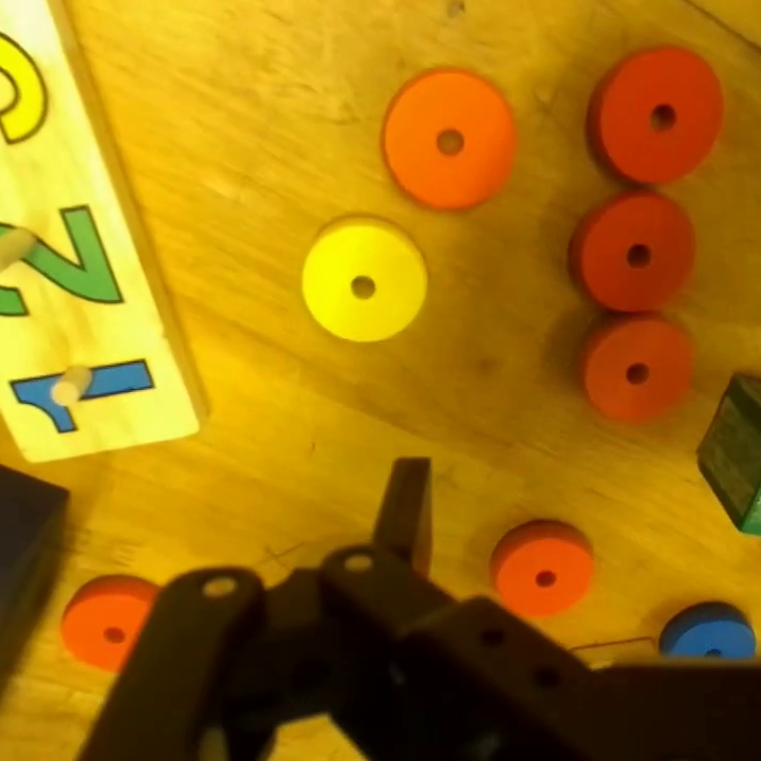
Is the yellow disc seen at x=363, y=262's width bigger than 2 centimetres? yes
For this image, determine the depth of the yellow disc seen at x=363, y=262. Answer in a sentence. The yellow disc seen at x=363, y=262 appears at a camera distance of 8.8 inches.
